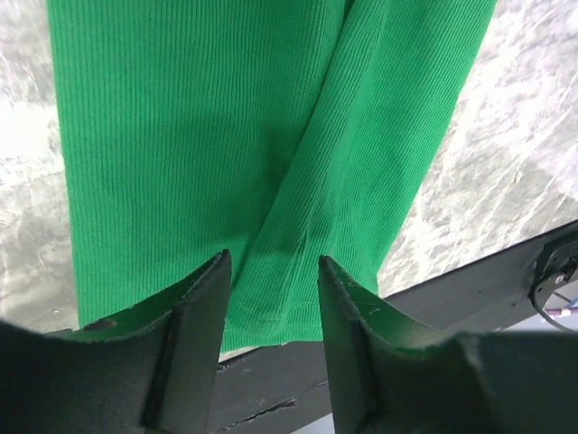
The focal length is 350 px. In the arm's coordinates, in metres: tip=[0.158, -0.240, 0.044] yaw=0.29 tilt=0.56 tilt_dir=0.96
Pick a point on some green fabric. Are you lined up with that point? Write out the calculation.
Green fabric: pixel (267, 130)
Spot straight below the gripper: (259, 241)
Gap right in the image ~ 0.010 m
Gap up in the image ~ 0.047 m
Image right, in the arm's axes = (cos(yaw), sin(yaw)) = (cos(0.29), sin(0.29)) = (0.958, 0.286)
Image up, in the arm's axes = (-sin(yaw), cos(yaw)) = (-0.286, 0.958)
Move = gap right * image right + gap up * image up = 0.010 * (0.958, 0.286) + 0.047 * (-0.286, 0.958) = (-0.004, 0.048) m
Target = tip + move = (0.158, -0.240) + (-0.004, 0.048) = (0.154, -0.192) m
Distance to move = sqrt((-0.004)**2 + 0.048**2) = 0.048 m
Lined up (within 0.02 m)? 0.048 >= 0.02, so no
